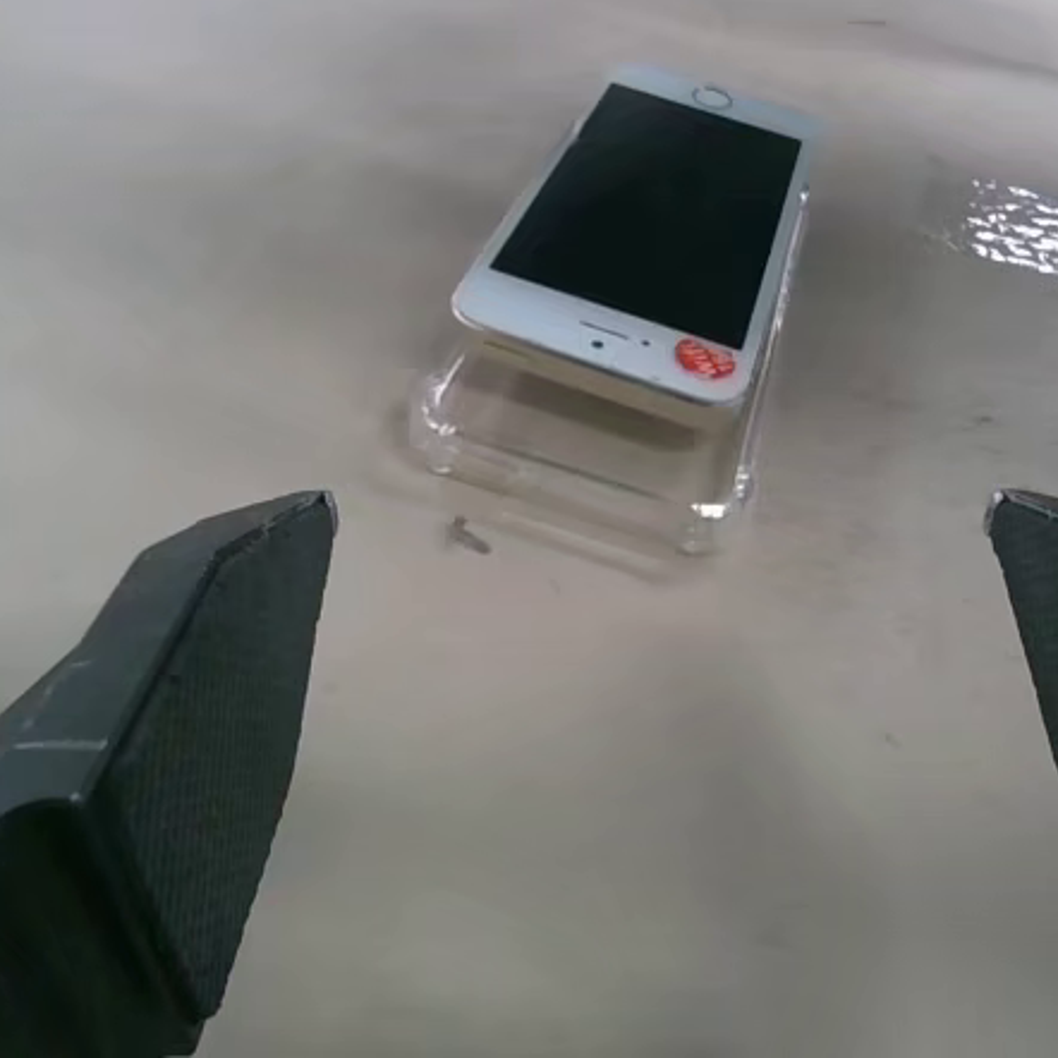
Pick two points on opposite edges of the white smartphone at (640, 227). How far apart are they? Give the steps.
Physical size ≈ 5.3 cm
Endpoints: (527, 191), (783, 273)
Size in the image = √((783 - 527)² + (273 - 191)²) = 269 px
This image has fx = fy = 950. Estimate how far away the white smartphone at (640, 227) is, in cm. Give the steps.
Distance = focal length · physical size / size in the image = 950 · 5.3 / 269 = 18.7 cm
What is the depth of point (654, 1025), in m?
0.10
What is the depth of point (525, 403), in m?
0.17
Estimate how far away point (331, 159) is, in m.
0.22
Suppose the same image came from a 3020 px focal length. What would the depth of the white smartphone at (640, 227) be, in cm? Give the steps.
Distance = focal length · physical size / size in the image = 3020 · 5.3 / 269 = 59.5 cm
